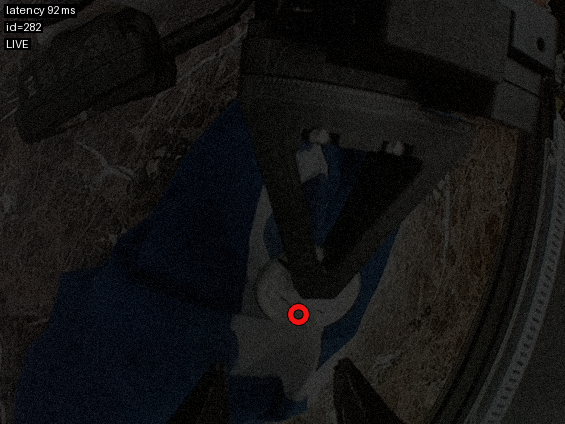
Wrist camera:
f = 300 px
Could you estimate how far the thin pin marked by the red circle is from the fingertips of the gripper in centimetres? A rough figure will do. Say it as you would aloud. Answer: Three centimetres
